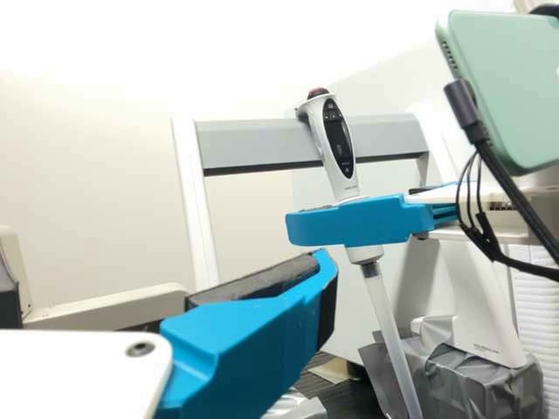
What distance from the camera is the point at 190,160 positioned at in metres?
0.337

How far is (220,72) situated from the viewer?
98.5cm

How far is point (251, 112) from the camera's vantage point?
1.006 meters

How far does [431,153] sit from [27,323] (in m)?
0.397

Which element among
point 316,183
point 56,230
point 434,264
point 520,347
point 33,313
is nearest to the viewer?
point 33,313

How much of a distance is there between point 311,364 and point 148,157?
1.961ft

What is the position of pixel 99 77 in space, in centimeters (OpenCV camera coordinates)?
(-42.0, -30.9, 89.6)

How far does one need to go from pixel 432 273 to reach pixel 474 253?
8.6cm

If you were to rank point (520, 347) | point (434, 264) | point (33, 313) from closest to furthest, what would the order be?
1. point (33, 313)
2. point (520, 347)
3. point (434, 264)

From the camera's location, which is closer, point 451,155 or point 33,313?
point 33,313

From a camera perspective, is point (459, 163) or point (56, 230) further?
point (56, 230)

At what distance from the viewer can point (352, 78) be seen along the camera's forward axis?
0.558m

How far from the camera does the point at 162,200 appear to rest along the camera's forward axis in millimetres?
929

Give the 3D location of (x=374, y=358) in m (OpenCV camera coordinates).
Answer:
(0.121, 0.191, 0.491)

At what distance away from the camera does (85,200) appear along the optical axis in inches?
34.50

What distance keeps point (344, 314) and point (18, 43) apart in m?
0.901

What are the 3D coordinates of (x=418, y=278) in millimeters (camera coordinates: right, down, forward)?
(175, 87, 481)

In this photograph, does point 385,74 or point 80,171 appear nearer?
point 385,74

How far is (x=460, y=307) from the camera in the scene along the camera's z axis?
40.3cm

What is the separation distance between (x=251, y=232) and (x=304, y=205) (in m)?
0.428

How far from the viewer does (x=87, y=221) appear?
0.876 m

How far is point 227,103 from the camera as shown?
0.986m

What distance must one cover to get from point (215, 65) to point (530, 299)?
33.78 inches
